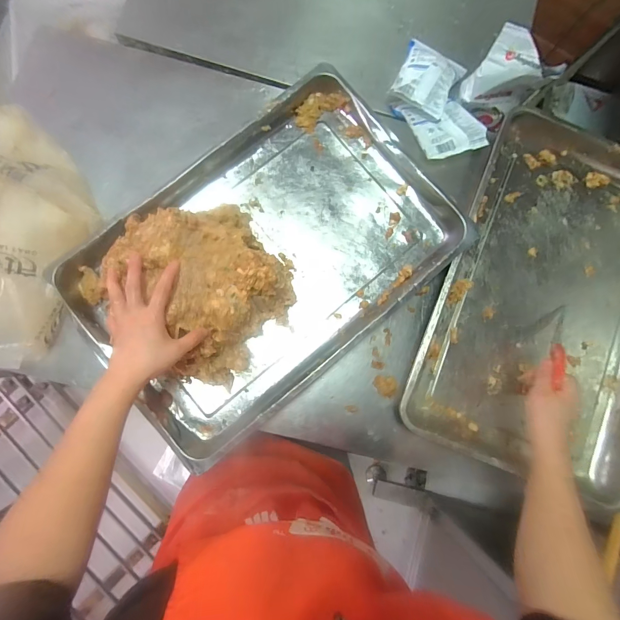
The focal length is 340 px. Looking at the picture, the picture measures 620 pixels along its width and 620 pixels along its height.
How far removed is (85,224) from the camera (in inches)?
20.54

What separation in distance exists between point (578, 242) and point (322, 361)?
20.56 inches

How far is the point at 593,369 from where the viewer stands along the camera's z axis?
2.017ft

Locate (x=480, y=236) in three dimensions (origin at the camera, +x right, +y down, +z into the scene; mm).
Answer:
(306, -132, 626)

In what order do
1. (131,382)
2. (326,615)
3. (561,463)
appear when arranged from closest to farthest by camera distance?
(326,615)
(131,382)
(561,463)

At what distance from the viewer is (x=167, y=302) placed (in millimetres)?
435

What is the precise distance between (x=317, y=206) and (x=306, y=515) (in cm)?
46.9

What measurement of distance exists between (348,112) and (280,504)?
613 millimetres

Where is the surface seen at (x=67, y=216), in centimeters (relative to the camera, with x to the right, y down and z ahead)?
(-36.6, -14.1, 50.6)

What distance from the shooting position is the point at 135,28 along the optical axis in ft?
2.057

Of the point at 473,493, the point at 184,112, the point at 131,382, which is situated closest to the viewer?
the point at 131,382

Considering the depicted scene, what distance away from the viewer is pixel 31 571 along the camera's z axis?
263 mm

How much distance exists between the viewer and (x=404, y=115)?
2.119 feet

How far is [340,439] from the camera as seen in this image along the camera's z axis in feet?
1.877

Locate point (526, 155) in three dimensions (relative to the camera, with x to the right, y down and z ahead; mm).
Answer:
(394, -284, 636)

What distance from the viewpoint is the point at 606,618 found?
0.325 meters

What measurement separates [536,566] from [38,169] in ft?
2.603

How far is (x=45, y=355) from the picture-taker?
0.532 meters

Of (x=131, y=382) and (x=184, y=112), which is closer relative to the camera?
(x=131, y=382)

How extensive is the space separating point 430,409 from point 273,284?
33.6 centimetres

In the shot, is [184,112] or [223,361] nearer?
[223,361]

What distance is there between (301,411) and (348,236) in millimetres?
309

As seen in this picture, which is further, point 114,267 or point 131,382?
point 114,267
